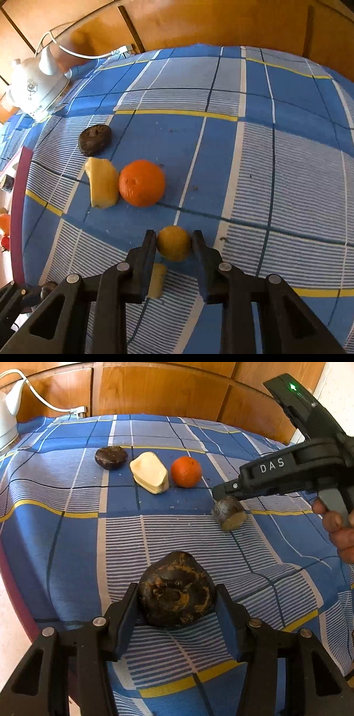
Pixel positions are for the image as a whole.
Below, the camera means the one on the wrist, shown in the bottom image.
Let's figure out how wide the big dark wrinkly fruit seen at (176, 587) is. 45 millimeters
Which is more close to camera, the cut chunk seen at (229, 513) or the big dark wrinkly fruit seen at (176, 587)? The big dark wrinkly fruit
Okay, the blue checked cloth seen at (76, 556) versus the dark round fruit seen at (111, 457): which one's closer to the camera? The blue checked cloth
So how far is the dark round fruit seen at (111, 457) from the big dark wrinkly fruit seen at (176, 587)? 187 millimeters
